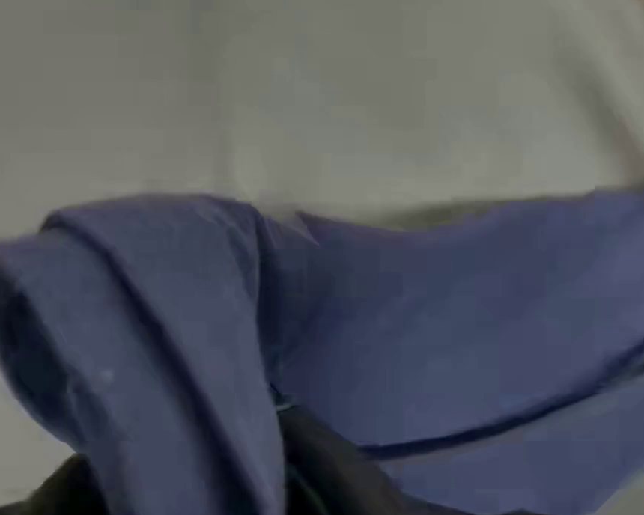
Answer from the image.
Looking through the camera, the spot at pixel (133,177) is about 15 cm away.
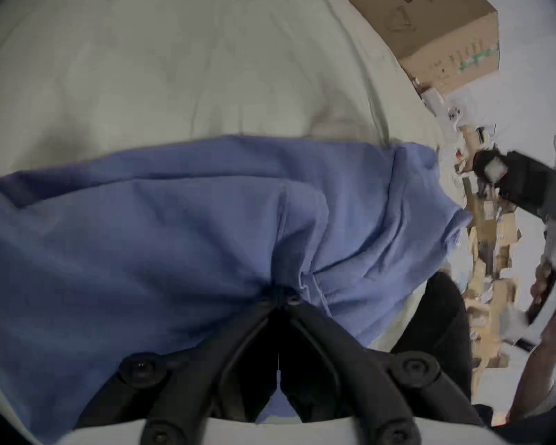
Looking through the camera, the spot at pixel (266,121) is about 12 cm away.
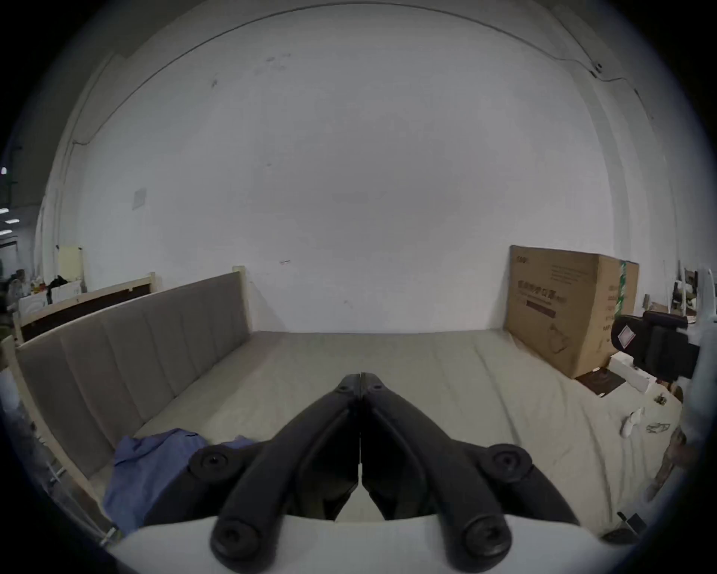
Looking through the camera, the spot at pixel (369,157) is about 95 cm away.
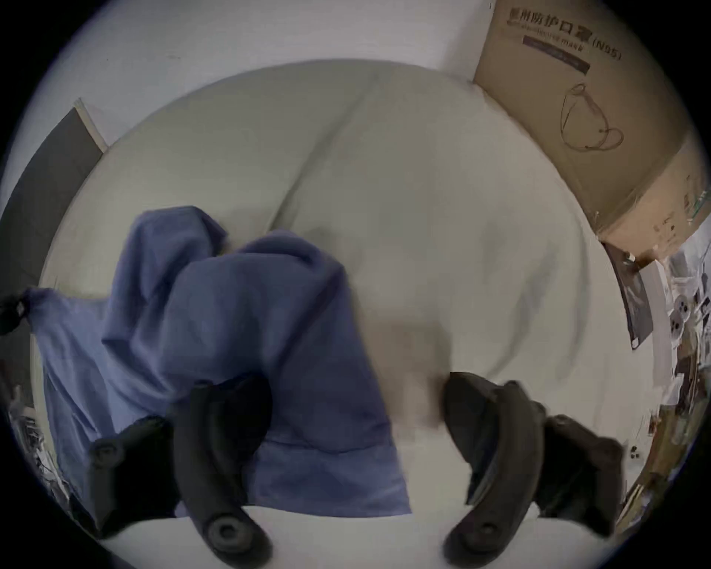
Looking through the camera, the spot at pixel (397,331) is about 9 cm away.
